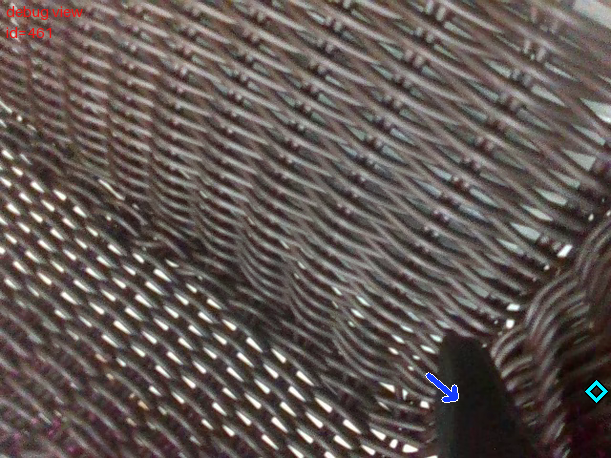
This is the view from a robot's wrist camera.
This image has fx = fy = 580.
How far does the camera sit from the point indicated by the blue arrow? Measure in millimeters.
It's 104 mm away.
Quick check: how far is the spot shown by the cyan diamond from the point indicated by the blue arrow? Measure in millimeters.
Approximately 38 mm.
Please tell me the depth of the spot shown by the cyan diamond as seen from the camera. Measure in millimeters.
I'd say 122 mm.
